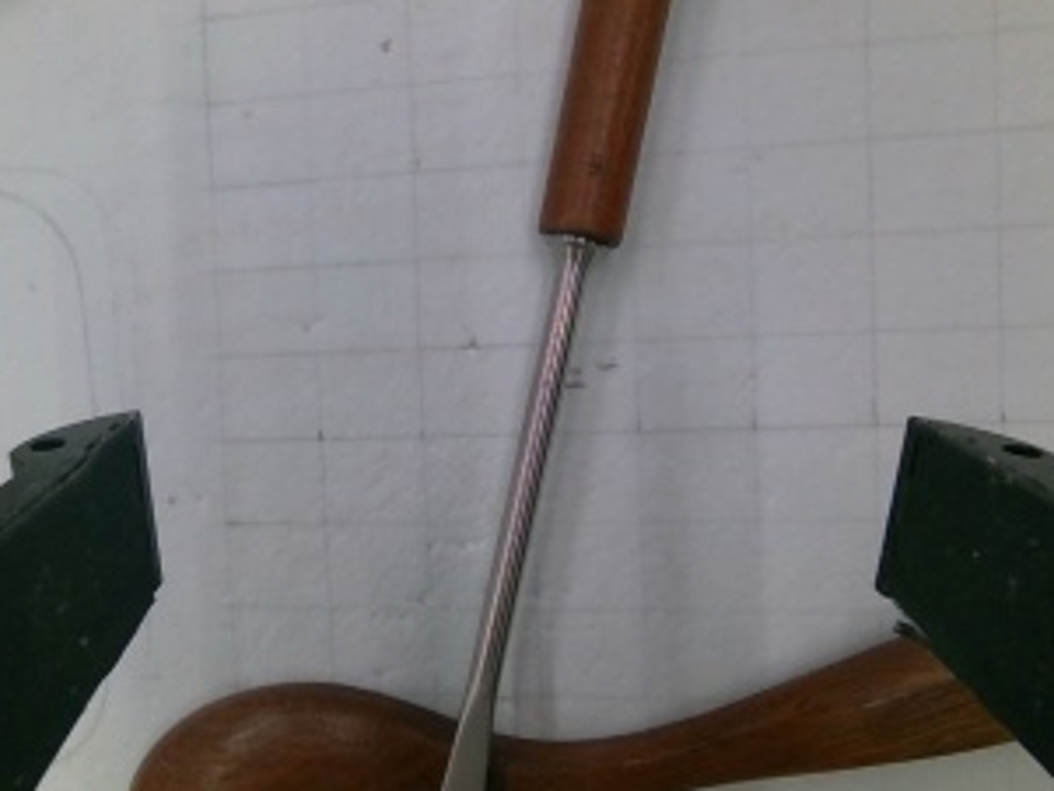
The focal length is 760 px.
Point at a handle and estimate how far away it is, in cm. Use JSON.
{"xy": [579, 201], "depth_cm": 14.8}
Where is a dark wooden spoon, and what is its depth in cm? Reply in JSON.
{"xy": [302, 754], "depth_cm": 16.5}
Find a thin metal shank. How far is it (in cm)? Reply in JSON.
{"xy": [463, 789], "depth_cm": 15.8}
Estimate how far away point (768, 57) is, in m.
0.156
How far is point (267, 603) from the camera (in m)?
0.177
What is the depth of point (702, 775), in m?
0.155
